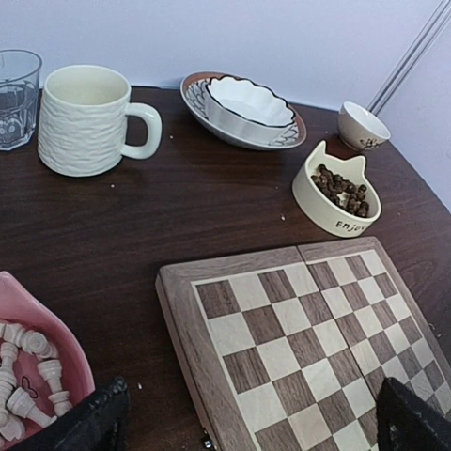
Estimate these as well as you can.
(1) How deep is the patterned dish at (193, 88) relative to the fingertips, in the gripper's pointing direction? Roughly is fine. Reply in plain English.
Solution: I'd say 40 centimeters.
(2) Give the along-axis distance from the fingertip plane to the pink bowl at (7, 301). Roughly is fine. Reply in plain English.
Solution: It's 6 centimeters.
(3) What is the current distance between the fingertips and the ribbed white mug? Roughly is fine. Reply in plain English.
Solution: Roughly 26 centimeters.
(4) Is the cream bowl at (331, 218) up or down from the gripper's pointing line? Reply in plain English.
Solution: In the gripper frame, pointing straight at the cream bowl at (331, 218) requires the gripper to move down.
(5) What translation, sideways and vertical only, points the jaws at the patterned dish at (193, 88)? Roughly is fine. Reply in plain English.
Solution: 9 centimeters to the left and 11 centimeters up in the tool frame.
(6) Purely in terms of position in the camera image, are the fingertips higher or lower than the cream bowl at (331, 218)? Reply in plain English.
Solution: In the camera image, the fingertips appear lower than the cream bowl at (331, 218).
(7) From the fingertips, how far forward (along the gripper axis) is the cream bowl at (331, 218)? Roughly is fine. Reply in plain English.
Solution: Close to 30 centimeters.
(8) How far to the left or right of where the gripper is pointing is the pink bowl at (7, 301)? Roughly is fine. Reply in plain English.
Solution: 16 centimeters to the left.
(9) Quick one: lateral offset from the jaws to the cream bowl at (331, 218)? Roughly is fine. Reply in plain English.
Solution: Best guess: 10 centimeters to the right.
